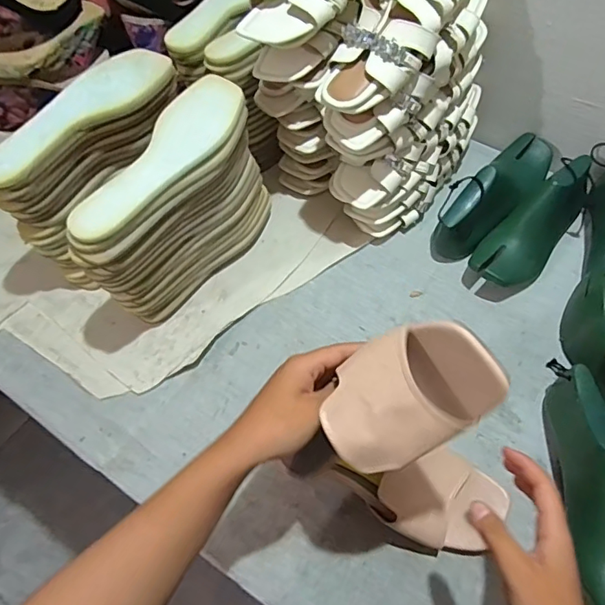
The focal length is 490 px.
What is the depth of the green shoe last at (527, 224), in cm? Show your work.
Opposite edges: (592, 160), (478, 274)
Physical size ~ 22.1 cm
Size in pixels = sqrt((592 - 478)**2 + (274 - 160)**2) = 161 px
Distance = focal length * physical size / size in pixels = 490 * 22.1 / 161 = 67.3 cm
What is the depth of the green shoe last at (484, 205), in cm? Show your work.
Opposite edges: (546, 140), (431, 255)
Physical size ~ 23.3 cm
Size in pixels = sqrt((546 - 431)**2 + (255 - 140)**2) = 163 px
Distance = focal length * physical size / size in pixels = 490 * 23.3 / 163 = 70.0 cm
